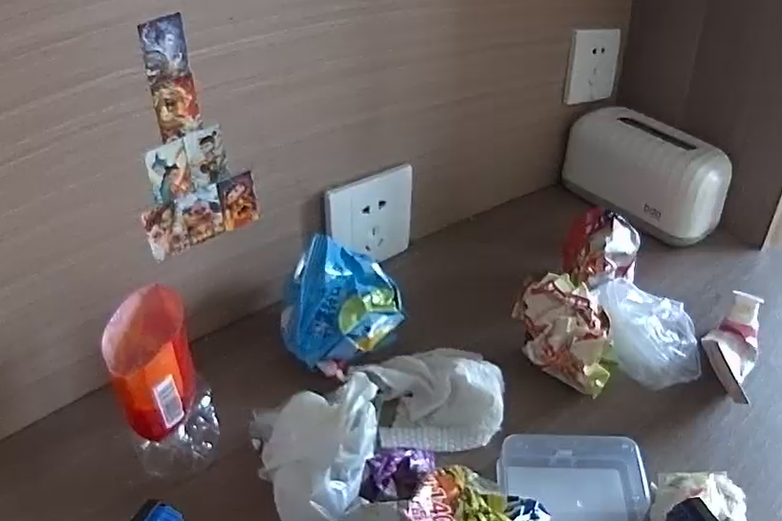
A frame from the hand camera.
Checking: how far is the blue packet at (339,293) from my camera right now? Tell me briefly. Close to 39.6 cm.
How far away does the wall socket at (371,210) sit from the point where this was shot? Tell me briefly. The wall socket at (371,210) sits about 47.4 cm away.
How wide is the blue packet at (339,293), for grasping purposes? Tell me briefly. Around 7.7 cm, I'd say.
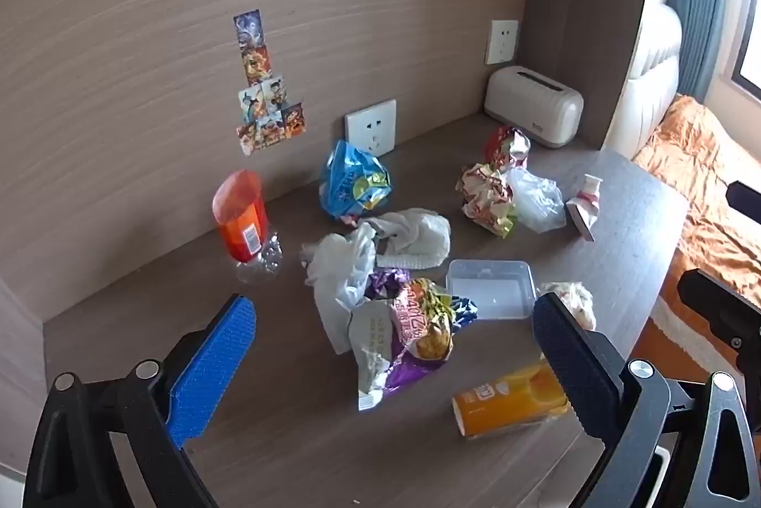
Checking: how far is the wall socket at (369,128) from my camera right now? Tell me briefly. Close to 46.6 cm.
How far away does the blue packet at (354,186) sit from the point where this was shot? Tell me briefly. The blue packet at (354,186) sits about 39.0 cm away.
